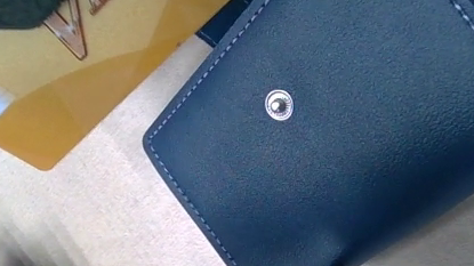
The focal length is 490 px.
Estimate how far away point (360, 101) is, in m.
0.12
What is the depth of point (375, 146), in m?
0.13
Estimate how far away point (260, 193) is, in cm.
14.9
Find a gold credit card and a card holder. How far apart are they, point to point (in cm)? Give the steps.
Gold credit card: at (29, 87), depth: about 12.9 cm
Card holder: at (361, 104), depth: about 12.6 cm
Offset in the image plane: about 8.7 cm
Depth offset = 12.9 - 12.6 = 0.3 cm
Distance = sqrt(offset in the image plane^2 + depth offset^2) = sqrt(8.7^2 + 0.3^2) = 8.7 cm
